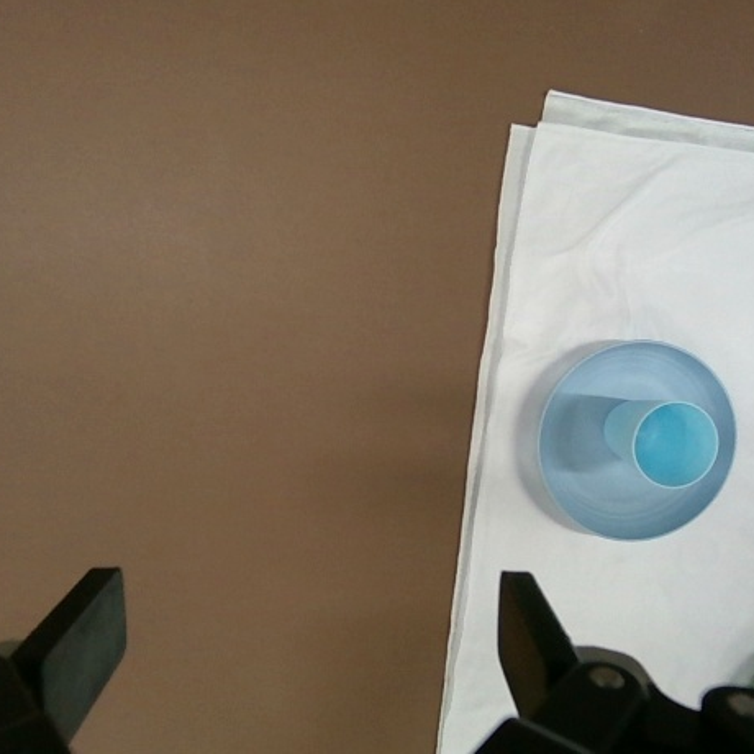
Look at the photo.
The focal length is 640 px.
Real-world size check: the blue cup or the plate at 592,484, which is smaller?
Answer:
blue cup
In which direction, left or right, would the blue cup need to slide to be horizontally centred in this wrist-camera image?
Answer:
left
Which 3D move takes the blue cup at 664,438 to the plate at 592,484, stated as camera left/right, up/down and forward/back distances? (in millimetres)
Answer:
left: 54, down: 49 and forward: 36
